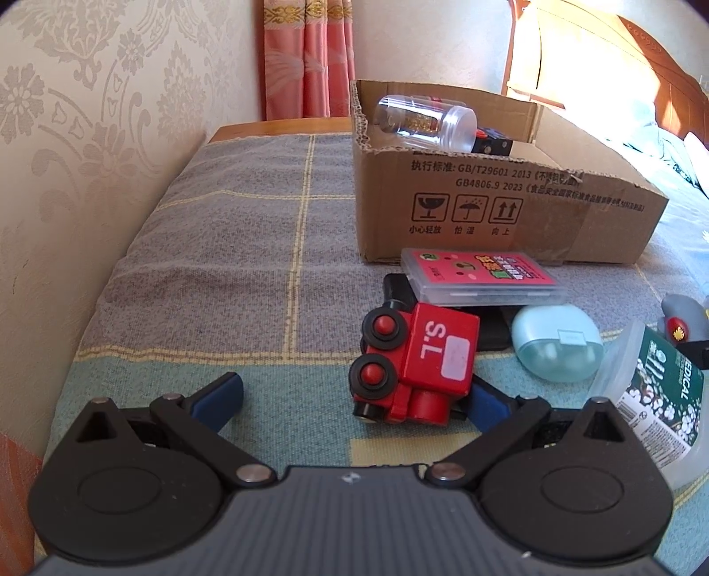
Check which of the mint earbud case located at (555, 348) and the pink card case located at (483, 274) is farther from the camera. The pink card case, I'd say.
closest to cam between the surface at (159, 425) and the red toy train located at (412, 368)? The surface at (159, 425).
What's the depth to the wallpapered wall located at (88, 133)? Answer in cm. The depth is 15.9cm.
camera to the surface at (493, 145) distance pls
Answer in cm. I'd say 28.2cm.
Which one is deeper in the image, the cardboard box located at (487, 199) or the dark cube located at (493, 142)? The dark cube.
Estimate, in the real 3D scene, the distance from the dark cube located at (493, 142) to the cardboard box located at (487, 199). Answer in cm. My estimate is 16.0cm.
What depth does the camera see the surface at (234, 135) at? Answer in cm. 37.6cm or so.
